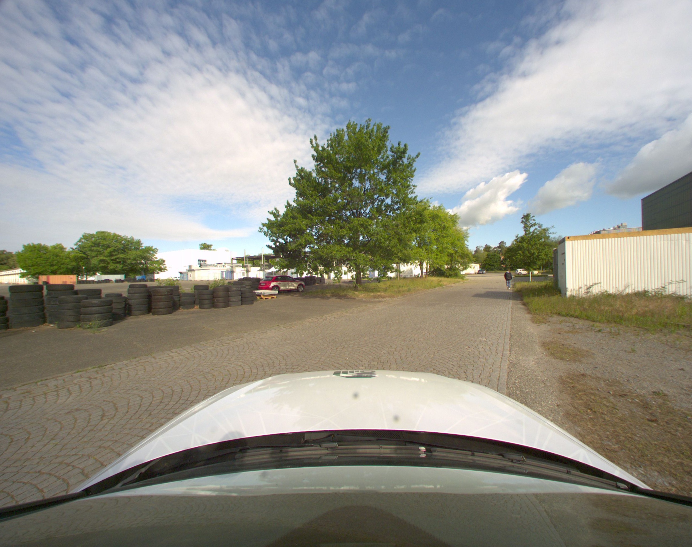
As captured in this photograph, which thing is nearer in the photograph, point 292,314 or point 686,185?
point 292,314

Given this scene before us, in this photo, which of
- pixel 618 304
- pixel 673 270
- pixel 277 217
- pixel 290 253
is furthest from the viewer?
pixel 290 253

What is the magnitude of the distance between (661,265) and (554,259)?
5396mm

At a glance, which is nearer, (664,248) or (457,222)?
(664,248)

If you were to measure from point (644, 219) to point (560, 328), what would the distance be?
45240 mm

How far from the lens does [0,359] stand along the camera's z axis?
4.82 metres

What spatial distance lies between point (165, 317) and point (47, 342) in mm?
3489

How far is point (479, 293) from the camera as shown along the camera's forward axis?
17.2m

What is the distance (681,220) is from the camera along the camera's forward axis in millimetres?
26956

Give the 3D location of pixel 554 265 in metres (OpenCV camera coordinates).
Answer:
(11.60, -0.36, 14.73)

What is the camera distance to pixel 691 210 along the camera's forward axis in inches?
1009

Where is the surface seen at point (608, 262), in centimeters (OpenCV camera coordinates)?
(1007, -35, 1011)

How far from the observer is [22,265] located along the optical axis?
7708 centimetres

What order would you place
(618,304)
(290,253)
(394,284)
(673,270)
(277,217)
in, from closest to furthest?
(618,304)
(673,270)
(277,217)
(290,253)
(394,284)

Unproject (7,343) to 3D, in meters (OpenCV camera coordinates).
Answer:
(-7.89, 1.61, 5.96)

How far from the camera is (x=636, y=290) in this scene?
383 inches

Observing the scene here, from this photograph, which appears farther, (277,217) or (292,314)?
(277,217)

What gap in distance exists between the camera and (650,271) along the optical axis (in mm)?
9536

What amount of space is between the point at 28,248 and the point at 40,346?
118413 millimetres

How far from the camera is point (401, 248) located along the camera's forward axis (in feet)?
52.3

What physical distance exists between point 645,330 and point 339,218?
14.5 m

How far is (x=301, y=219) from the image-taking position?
16082 mm

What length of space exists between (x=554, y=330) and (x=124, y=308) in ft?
43.9
